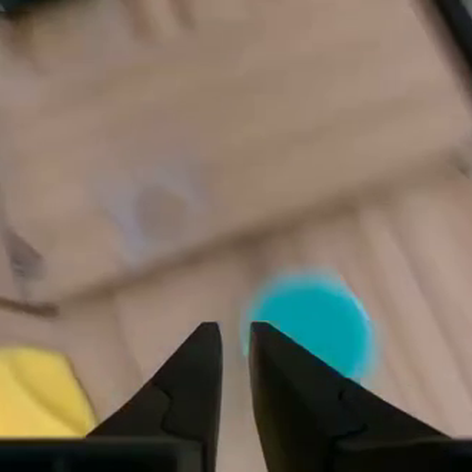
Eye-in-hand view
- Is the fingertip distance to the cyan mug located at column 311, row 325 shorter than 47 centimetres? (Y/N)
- Y.
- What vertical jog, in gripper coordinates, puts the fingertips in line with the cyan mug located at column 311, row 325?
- Down 9.8 centimetres.
